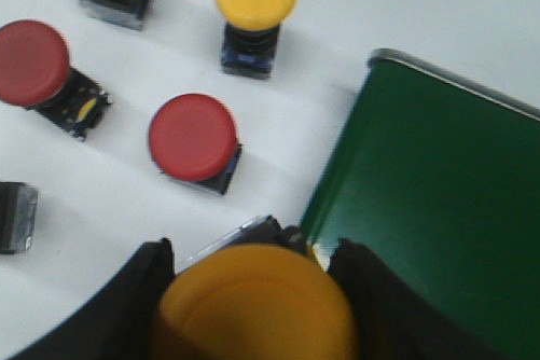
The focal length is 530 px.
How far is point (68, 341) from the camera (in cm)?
7.7
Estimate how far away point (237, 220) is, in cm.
29.4
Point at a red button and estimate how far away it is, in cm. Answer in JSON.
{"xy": [25, 59], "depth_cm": 22.9}
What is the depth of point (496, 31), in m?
0.315
